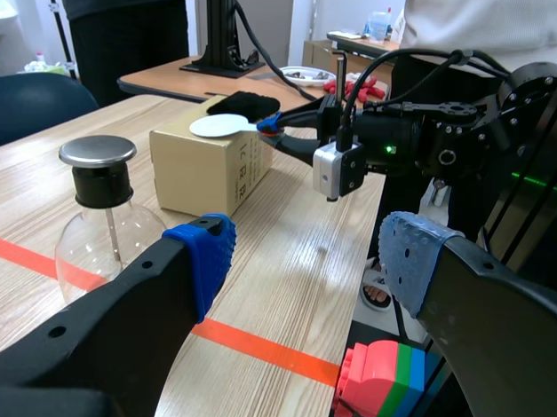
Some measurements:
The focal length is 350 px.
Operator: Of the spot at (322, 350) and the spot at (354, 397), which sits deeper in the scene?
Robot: spot at (322, 350)
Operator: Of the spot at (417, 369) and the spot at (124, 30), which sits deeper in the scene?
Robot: spot at (124, 30)
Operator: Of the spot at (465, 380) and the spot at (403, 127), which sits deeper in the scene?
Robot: spot at (403, 127)
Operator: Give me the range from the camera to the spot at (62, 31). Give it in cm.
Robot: 174.7
